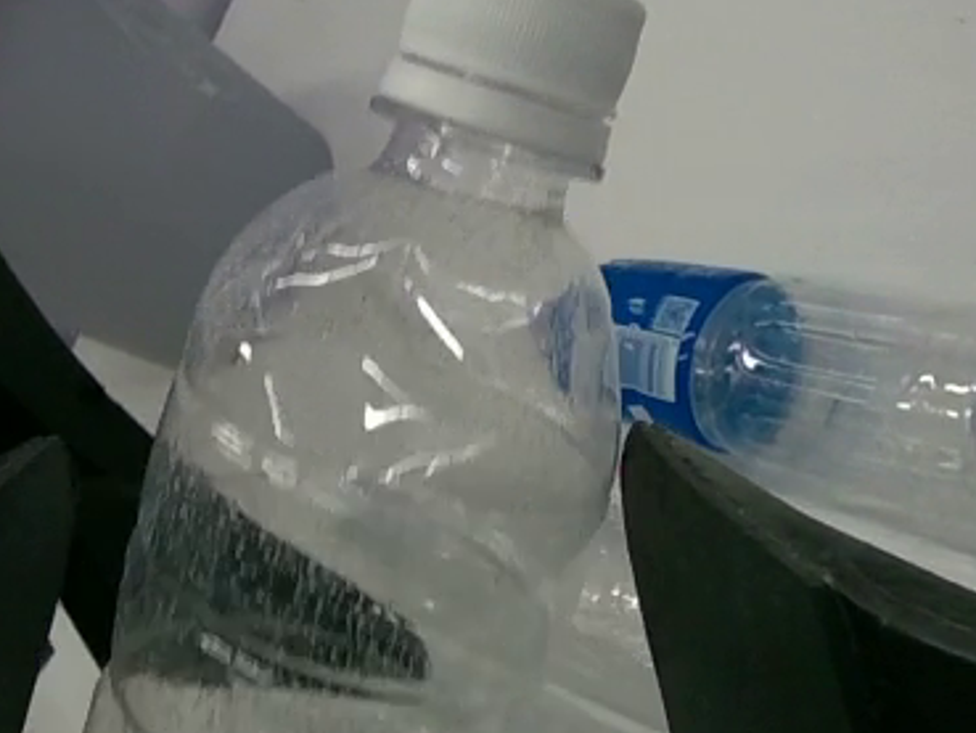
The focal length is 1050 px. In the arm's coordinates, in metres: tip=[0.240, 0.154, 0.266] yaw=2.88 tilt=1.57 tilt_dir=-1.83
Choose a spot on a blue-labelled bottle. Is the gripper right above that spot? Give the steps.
Blue-labelled bottle: pixel (855, 387)
Spot straight below the gripper: (346, 450)
Error right in the picture ≈ 0.008 m
Error up in the picture ≈ 0.128 m
Picture right, in the arm's axes = (cos(yaw), sin(yaw)) = (cos(2.88), sin(2.88)) = (-0.966, 0.259)
Picture up, in the arm's axes = (-sin(yaw), cos(yaw)) = (-0.259, -0.966)
Move = error right × picture right + error up × picture up = 0.008 × (-0.966, 0.259) + 0.128 × (-0.259, -0.966) = (-0.041, -0.122) m
New position = tip + move = (0.240, 0.154) + (-0.041, -0.122) = (0.199, 0.032) m
Length of the move = √((-0.041)² + (-0.122)²) = 0.129 m
Lined up (within 0.02 m)? 0.129 ≥ 0.02, so no
